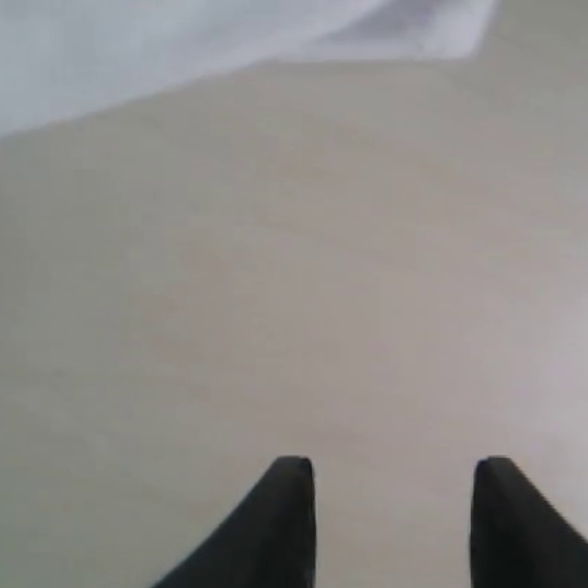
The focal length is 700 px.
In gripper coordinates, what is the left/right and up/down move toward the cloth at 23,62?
left: 9.0 cm and up: 7.0 cm
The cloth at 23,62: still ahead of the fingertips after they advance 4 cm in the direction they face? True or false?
true
